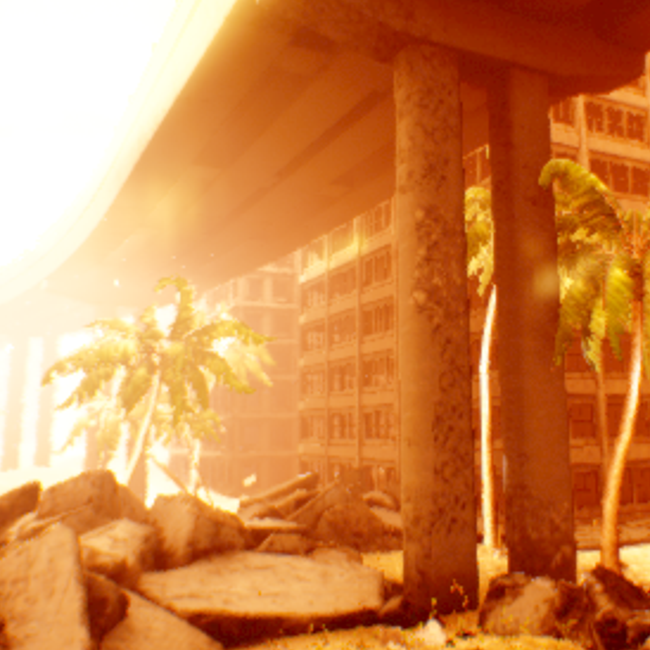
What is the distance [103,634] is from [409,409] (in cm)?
741

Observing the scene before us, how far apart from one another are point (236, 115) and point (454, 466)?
18804 millimetres

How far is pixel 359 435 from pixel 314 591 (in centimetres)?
2889

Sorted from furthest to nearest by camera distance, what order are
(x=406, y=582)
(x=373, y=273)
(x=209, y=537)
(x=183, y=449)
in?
(x=183, y=449), (x=373, y=273), (x=209, y=537), (x=406, y=582)

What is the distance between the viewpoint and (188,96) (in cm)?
2564

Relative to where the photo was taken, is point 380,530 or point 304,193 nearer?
point 380,530

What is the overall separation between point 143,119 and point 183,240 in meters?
16.0

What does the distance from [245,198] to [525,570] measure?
24237 millimetres

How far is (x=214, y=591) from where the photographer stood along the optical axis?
53.8ft

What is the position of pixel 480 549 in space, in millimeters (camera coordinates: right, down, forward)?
(5196, 7164, 24863)

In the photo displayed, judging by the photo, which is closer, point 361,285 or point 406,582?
point 406,582

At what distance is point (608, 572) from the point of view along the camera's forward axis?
1588cm

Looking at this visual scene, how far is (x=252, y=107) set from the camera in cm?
2958

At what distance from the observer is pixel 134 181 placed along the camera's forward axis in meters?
35.0

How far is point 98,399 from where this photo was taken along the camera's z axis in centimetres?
5003

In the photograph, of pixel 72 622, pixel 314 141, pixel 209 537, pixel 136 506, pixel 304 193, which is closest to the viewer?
pixel 72 622

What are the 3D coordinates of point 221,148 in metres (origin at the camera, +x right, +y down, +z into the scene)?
(-4.28, -7.87, 33.63)

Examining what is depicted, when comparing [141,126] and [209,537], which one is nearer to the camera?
[209,537]

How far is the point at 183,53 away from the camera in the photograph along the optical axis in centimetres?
2451

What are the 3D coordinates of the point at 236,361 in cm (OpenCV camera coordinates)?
(-607, 238, 5788)

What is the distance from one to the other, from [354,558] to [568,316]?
8356 millimetres

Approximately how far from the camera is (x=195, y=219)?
4141 cm

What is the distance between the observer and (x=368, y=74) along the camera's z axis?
23.5m
